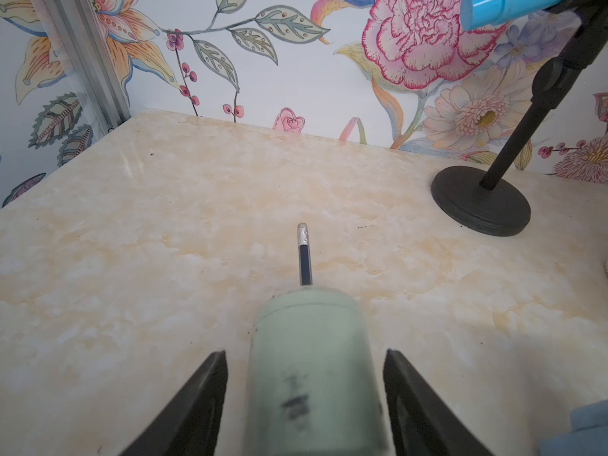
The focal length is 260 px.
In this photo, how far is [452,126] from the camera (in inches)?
14.19

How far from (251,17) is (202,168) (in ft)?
0.609

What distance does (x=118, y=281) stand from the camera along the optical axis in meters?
0.209

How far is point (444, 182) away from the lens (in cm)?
32.0

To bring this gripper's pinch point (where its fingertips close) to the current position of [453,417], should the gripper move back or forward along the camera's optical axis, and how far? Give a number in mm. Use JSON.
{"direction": "back", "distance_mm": 31}

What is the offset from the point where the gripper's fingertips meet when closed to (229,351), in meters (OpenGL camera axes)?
(-0.053, -0.032, -0.085)

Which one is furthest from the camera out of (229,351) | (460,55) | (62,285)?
(460,55)

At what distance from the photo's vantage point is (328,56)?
32.6 centimetres

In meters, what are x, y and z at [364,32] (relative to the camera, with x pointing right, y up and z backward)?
(0.074, 0.223, -0.304)

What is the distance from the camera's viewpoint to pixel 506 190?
12.36 inches

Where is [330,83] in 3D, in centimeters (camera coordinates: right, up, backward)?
(3.6, 18.6, -34.7)

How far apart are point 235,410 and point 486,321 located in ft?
0.672

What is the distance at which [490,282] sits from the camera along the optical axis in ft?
0.789

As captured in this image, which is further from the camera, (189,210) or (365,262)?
(189,210)

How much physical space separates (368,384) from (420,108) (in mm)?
357

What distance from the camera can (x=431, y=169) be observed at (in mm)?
365

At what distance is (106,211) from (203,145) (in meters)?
0.143

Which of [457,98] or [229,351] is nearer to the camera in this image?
[229,351]

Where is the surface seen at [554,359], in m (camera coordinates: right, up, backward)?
(0.194, -0.095, -0.197)

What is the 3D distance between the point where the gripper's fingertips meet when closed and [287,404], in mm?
13

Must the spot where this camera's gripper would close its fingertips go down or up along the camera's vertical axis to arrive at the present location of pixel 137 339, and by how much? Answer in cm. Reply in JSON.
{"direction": "down", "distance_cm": 2.5}

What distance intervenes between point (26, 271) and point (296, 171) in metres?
0.266

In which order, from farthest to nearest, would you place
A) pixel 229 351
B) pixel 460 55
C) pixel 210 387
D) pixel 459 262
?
pixel 460 55, pixel 459 262, pixel 229 351, pixel 210 387

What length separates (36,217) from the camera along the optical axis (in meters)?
0.245

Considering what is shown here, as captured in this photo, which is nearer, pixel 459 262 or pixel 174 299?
pixel 174 299

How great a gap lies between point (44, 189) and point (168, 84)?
20.9 cm

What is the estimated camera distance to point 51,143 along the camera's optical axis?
34.1cm
